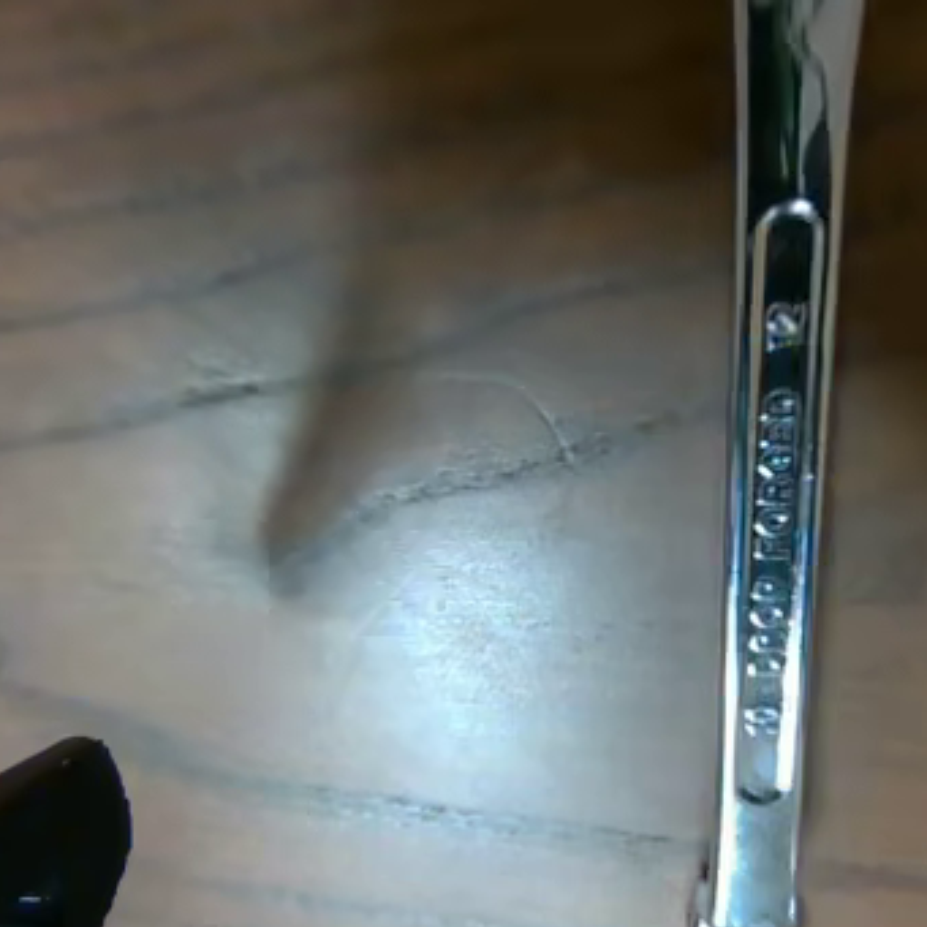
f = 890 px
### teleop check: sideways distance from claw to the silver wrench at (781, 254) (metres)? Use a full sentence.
Taken left-right from the claw, the silver wrench at (781, 254) is located 0.025m to the right.

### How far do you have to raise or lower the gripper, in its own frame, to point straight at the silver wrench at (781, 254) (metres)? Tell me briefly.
Go 0.056m up.

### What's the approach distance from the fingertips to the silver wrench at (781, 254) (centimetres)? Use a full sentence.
The along-axis distance from the fingertips to the silver wrench at (781, 254) works out to 1.4cm.

